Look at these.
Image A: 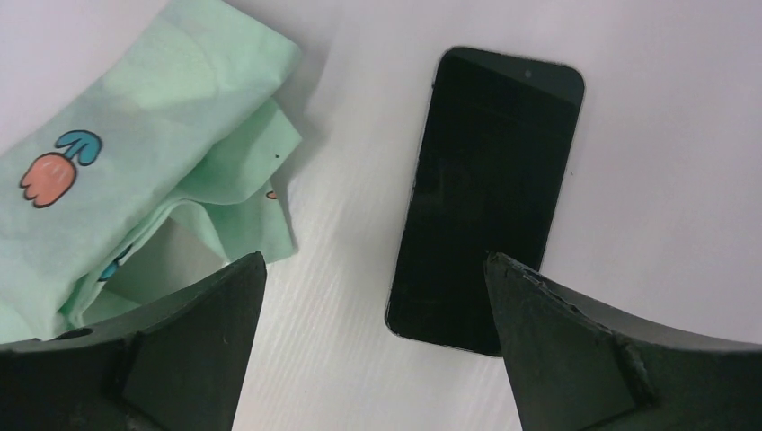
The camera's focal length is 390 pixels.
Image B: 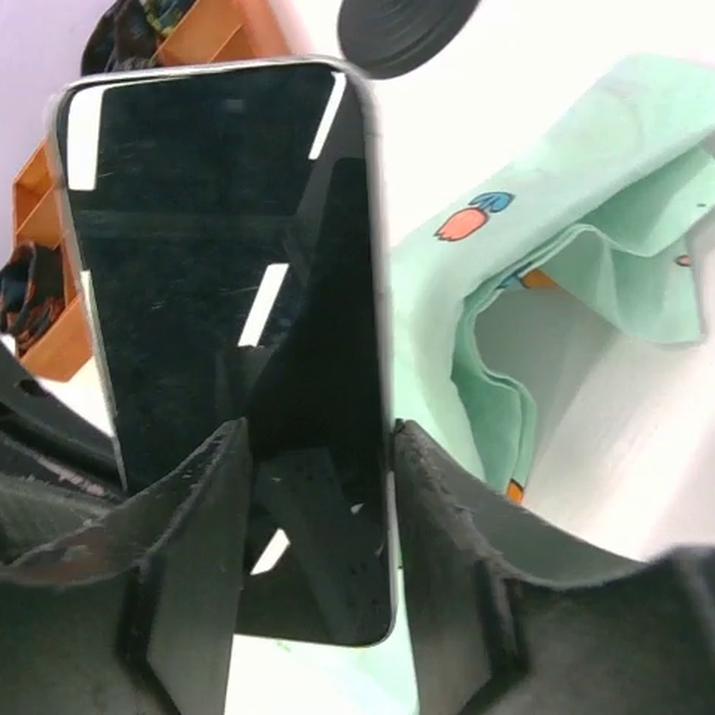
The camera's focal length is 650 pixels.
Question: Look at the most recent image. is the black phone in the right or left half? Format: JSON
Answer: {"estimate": "left"}

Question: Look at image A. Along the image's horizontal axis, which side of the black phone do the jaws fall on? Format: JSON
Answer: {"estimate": "left"}

